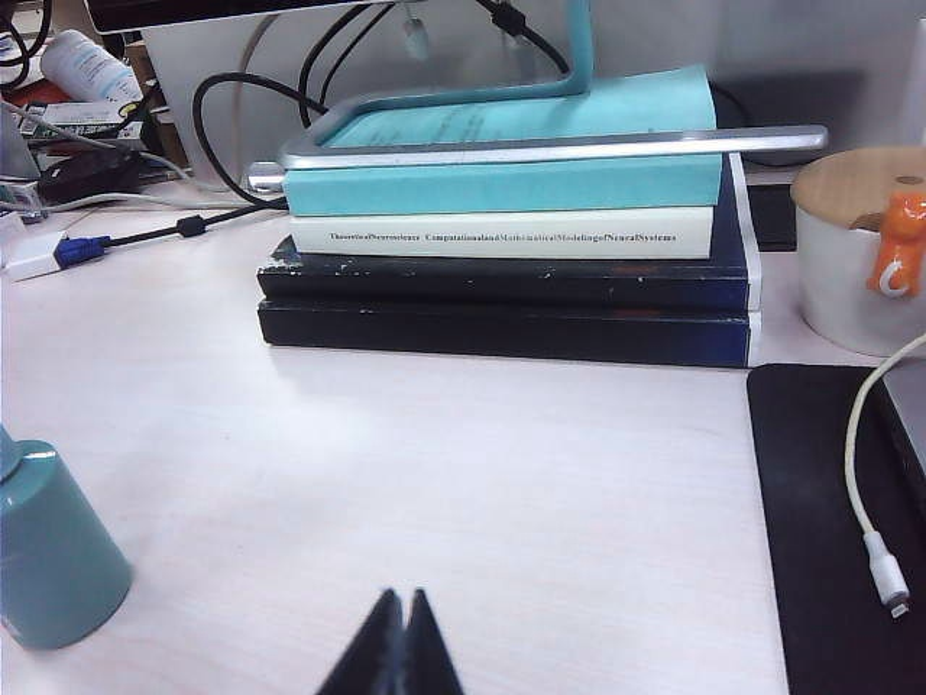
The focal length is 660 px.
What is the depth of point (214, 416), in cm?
37.1
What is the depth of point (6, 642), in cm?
26.4
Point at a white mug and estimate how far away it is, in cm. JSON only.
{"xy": [861, 268], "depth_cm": 31.6}
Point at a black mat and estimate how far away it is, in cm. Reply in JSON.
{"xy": [839, 536], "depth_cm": 25.6}
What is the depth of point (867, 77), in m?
0.51
